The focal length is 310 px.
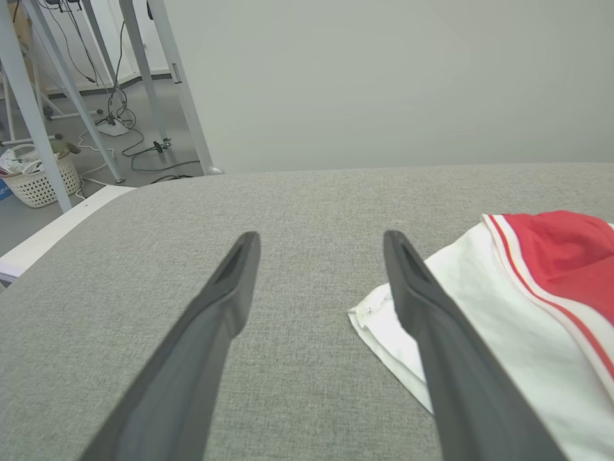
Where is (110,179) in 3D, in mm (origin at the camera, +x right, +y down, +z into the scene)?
(-787, -204, 1232)

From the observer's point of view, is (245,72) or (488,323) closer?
(488,323)

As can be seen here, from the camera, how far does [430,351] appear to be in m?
0.069

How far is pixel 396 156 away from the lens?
586mm

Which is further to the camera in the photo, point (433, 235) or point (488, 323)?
point (433, 235)

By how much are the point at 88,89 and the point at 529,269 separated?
2948 mm

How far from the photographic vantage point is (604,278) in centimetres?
17.6

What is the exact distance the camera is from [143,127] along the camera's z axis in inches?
66.74

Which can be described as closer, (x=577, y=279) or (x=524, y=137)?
(x=577, y=279)

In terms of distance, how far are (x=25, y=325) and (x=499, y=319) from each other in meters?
0.330

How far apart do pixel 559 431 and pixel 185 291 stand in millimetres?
233

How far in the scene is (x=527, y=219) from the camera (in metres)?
0.219

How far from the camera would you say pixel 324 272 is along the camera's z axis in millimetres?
230

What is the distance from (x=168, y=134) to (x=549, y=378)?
175.7cm

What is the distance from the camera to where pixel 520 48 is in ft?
1.454

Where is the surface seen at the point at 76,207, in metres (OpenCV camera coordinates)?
(-0.558, -0.055, 0.743)

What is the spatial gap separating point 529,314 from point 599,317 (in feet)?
0.097

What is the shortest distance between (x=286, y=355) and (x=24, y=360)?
0.599ft

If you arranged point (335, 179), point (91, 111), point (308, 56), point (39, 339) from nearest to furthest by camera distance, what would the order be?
point (39, 339), point (335, 179), point (308, 56), point (91, 111)

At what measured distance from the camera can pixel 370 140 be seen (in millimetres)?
575

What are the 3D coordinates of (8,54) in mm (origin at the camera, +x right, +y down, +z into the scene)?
(-719, -422, 700)

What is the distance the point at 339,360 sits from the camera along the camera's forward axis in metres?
0.178

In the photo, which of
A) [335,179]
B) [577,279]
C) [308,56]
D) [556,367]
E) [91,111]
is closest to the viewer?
[556,367]
